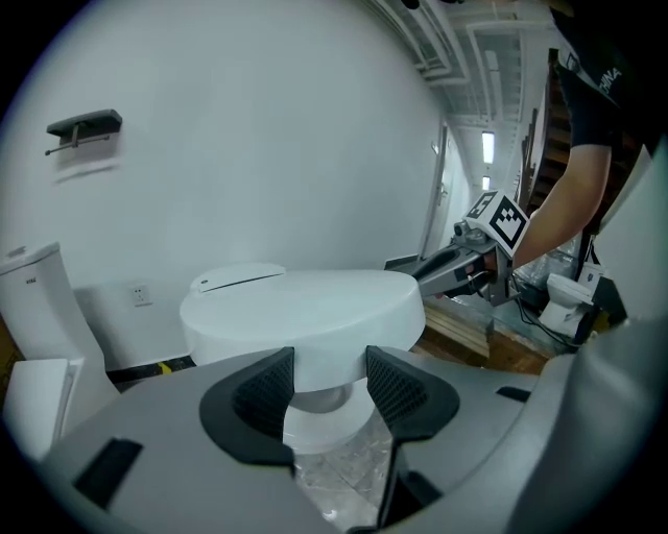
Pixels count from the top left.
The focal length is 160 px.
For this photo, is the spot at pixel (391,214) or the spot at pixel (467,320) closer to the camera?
Between the spot at pixel (391,214) and the spot at pixel (467,320), the one more in the foreground is the spot at pixel (467,320).

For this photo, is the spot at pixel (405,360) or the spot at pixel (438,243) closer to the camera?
Between the spot at pixel (405,360) and the spot at pixel (438,243), the one more in the foreground is the spot at pixel (405,360).

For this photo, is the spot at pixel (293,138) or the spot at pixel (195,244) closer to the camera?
Between the spot at pixel (293,138) and the spot at pixel (195,244), the one more in the foreground is the spot at pixel (195,244).

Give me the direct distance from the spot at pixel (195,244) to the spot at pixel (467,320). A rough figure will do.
The spot at pixel (195,244) and the spot at pixel (467,320) are 165 cm apart.

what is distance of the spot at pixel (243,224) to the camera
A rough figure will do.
Relative to the camera, the spot at pixel (243,224) sits at a depth of 58 cm.

